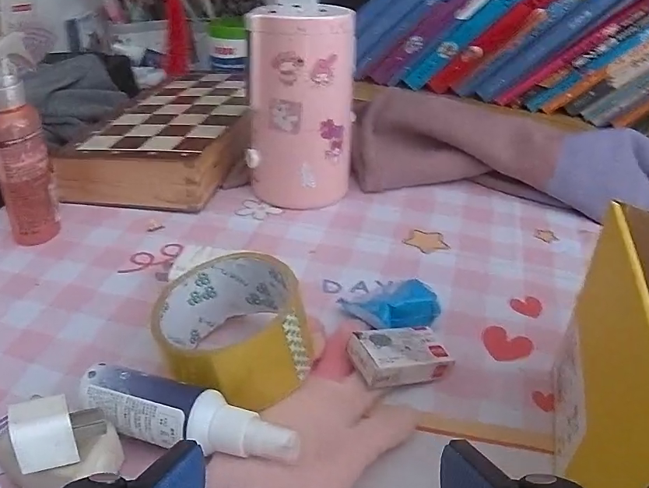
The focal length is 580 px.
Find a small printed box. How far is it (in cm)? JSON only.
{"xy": [406, 355], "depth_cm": 31.8}
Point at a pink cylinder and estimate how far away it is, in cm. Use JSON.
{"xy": [298, 159], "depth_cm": 46.1}
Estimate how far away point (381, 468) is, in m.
0.284
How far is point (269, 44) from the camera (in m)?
0.408
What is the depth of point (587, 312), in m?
0.280
